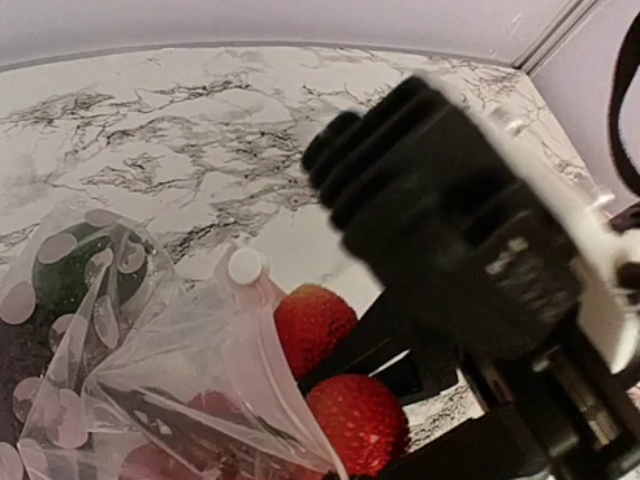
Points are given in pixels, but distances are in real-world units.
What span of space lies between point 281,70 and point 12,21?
30.3cm

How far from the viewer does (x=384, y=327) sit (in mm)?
130

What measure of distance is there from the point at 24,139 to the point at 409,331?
1.232 feet

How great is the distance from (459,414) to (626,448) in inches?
11.48

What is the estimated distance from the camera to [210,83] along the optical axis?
0.427 metres

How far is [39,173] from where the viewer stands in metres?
0.321

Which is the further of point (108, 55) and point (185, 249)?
point (108, 55)

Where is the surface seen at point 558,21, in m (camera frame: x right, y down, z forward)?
(0.409, -0.389, 0.625)

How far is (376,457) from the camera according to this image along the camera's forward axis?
10.8cm

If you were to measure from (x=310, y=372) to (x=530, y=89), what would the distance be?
2.371 ft

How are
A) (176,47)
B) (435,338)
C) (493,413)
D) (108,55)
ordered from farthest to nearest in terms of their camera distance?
(176,47) > (108,55) > (435,338) > (493,413)

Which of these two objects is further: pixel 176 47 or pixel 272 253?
pixel 176 47

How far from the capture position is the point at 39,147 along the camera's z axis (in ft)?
1.087

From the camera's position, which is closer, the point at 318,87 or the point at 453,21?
the point at 318,87

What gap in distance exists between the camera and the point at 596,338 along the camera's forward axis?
9.7 cm

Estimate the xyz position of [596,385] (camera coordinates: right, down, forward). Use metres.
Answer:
(0.071, 0.037, 0.093)

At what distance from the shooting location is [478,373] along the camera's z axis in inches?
4.44

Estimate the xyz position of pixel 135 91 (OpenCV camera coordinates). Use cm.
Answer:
(-18.2, -14.7, 39.2)

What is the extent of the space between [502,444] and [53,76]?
47.1 cm

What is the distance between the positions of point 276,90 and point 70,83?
0.708ft

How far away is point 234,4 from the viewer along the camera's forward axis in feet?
1.462

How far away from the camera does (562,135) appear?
644 millimetres

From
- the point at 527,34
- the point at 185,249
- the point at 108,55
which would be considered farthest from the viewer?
the point at 527,34
